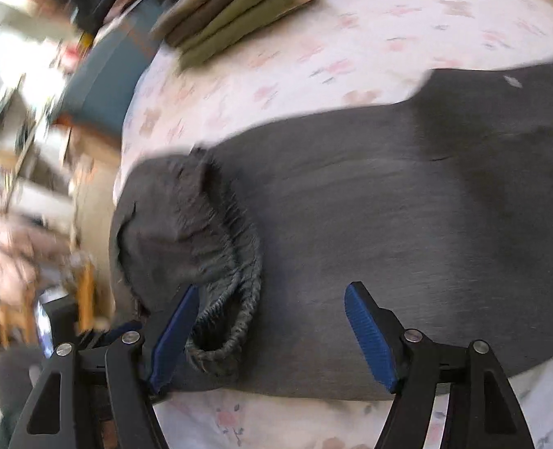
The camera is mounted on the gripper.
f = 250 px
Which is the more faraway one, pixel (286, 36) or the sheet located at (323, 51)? pixel (286, 36)
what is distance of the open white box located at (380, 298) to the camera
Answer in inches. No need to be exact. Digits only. Can't see any open white box.
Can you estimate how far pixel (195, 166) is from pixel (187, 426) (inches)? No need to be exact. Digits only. 12
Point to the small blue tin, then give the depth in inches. Not in frame.
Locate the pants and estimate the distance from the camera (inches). (425, 227), 7 in
